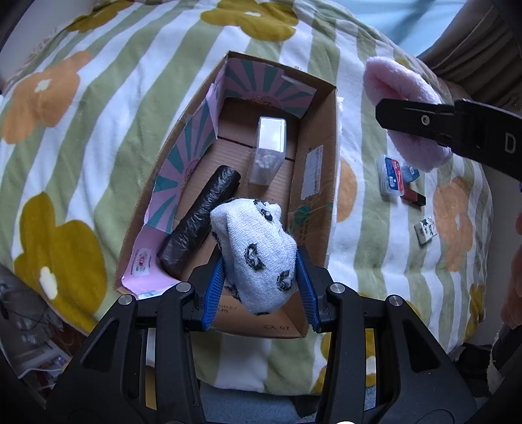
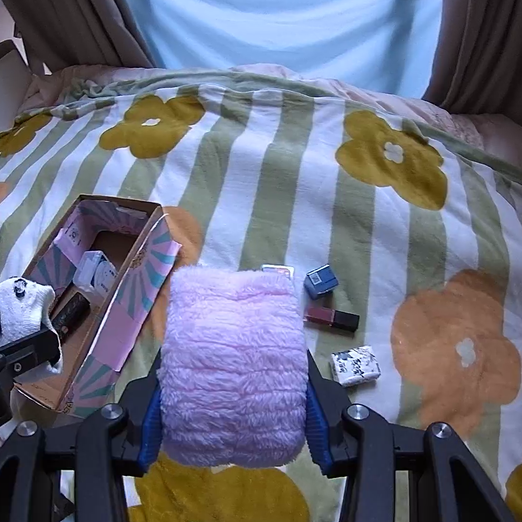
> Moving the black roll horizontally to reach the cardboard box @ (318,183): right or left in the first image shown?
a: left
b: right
b
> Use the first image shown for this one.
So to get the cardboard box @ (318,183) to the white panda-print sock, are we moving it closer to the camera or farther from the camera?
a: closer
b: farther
a
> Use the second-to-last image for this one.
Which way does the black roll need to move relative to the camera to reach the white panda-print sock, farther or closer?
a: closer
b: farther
a
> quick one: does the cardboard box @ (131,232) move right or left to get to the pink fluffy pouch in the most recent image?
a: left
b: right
b
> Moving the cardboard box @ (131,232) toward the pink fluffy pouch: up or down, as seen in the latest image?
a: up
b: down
b
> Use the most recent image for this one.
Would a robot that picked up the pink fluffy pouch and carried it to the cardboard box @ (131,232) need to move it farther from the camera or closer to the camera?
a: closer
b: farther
b
